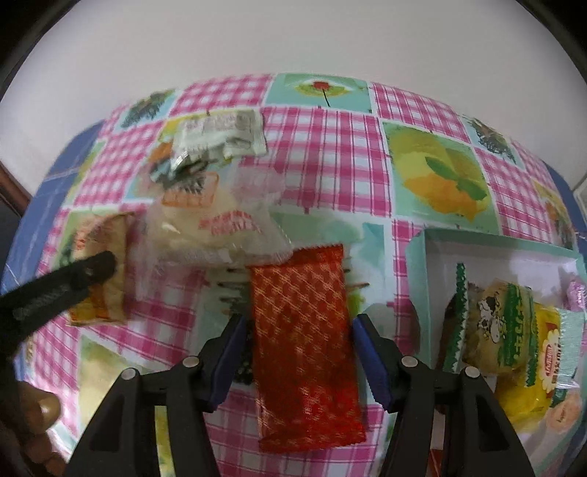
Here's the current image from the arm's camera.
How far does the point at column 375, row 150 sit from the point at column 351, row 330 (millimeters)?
About 145 mm apart.

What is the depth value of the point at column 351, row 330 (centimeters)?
About 11.2 cm.

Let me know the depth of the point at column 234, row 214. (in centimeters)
Approximately 10.0 cm.

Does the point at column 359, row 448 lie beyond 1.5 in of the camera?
yes

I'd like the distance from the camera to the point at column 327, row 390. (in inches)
Depth: 3.9 in.

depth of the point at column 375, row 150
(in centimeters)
The depth is 16.7 cm.

